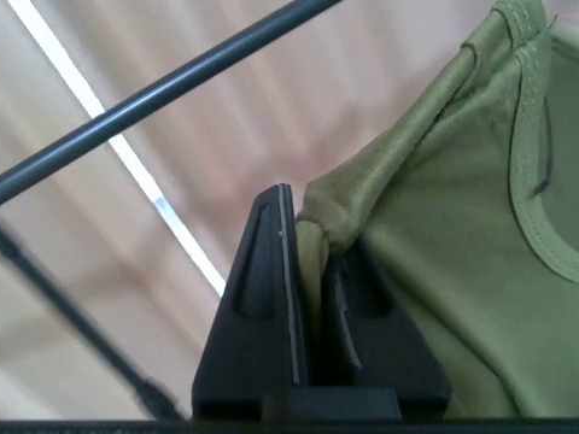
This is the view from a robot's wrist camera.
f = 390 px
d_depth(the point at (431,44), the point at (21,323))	103 millimeters
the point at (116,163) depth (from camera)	535 millimeters
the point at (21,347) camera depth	588 millimeters
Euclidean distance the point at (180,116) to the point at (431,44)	438 millimeters
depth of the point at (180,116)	560 millimeters
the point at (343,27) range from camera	605 millimeters
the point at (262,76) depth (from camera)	579 millimeters
